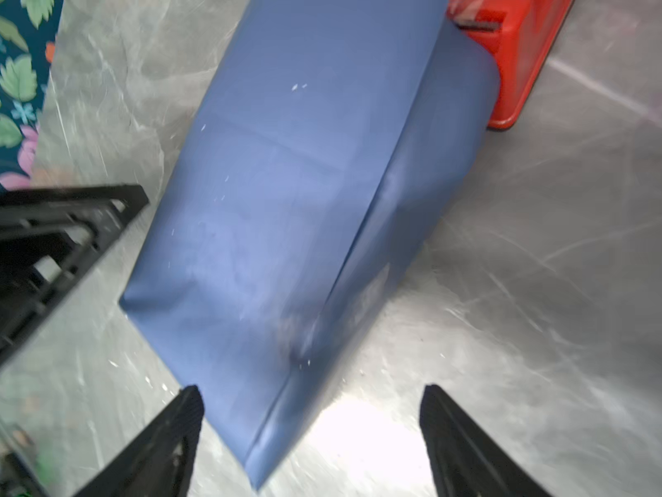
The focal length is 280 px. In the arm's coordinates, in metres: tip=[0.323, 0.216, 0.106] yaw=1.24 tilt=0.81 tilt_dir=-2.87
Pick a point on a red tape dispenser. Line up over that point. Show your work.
Red tape dispenser: pixel (512, 26)
Going straight down, the gripper lands at: (382, 351)
Offset right in the picture ≈ 0.072 m
Offset up in the picture ≈ 0.122 m
Picture right, in the arm's axes = (cos(yaw), sin(yaw)) = (cos(1.24), sin(1.24)) = (0.325, 0.946)
Picture up, in the arm's axes = (-sin(yaw), cos(yaw)) = (-0.946, 0.325)
Move = offset right × picture right + offset up × picture up = 0.072 × (0.325, 0.946) + 0.122 × (-0.946, 0.325) = (-0.092, 0.108) m
Target = tip + move = (0.323, 0.216) + (-0.092, 0.108) = (0.231, 0.324) m
Length of the move = √((-0.092)² + 0.108²) = 0.142 m
Lined up before the move (within 0.02 m)? 0.142 ≥ 0.02, so no
